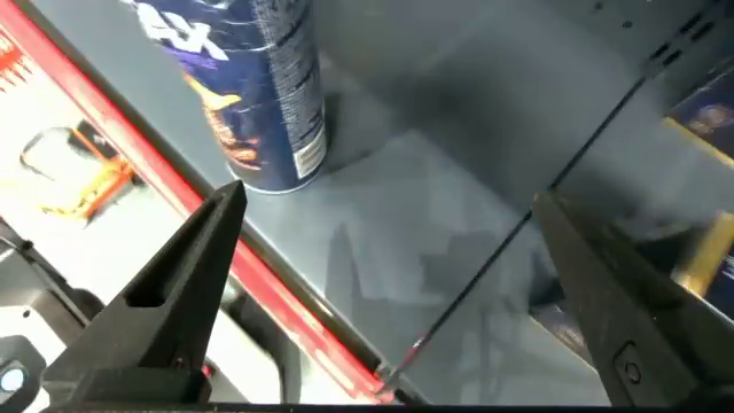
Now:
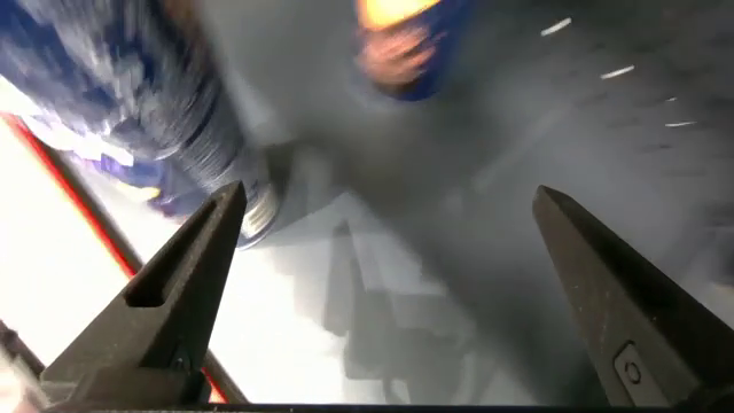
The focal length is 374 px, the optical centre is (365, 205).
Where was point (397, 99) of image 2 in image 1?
out of view
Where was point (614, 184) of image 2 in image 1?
[584, 44]
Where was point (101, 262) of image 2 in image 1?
[114, 125]
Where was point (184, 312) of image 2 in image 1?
on the gripper
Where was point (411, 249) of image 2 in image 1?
[398, 105]
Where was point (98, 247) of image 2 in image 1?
[110, 113]
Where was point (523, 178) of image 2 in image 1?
[500, 44]
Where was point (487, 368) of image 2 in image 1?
[472, 198]
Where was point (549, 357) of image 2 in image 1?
[529, 188]
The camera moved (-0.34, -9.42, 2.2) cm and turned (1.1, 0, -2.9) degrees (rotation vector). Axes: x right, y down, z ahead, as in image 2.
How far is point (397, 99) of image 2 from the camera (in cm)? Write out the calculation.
Same point in image 1: out of view, so can't triangulate
Estimated depth ≈ 28.2 cm
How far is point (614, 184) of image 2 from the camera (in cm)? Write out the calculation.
Same point in image 1: (584, 44)
Lens distortion: small
Corrected for the turn = (584, 44) rotated by (-1.1, 0, 2.9) degrees = (590, 64)
Shift in y = 64 - 184 = -120 px
Pixels from centre = 64 - 205 = -141 px
Depth = (focal length × move down - pixels from centre × move ahead) / shift = (374 × (-9.42) - (-141) × 2.2) / (-120) = (-3523.08 - (-310.2)) / (-120) = -3212.88 / (-120) = 26.8 cm
